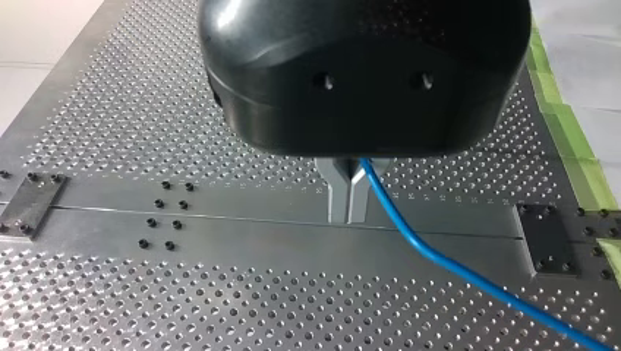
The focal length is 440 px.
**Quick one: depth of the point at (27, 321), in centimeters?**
Maybe 45.3 centimeters.

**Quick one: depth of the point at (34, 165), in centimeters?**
Maybe 59.2 centimeters.

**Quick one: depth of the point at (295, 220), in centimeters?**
Maybe 54.5 centimeters.

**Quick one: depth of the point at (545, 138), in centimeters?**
Maybe 65.3 centimeters.

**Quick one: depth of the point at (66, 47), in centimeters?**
Maybe 78.0 centimeters.

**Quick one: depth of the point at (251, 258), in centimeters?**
Maybe 50.9 centimeters.

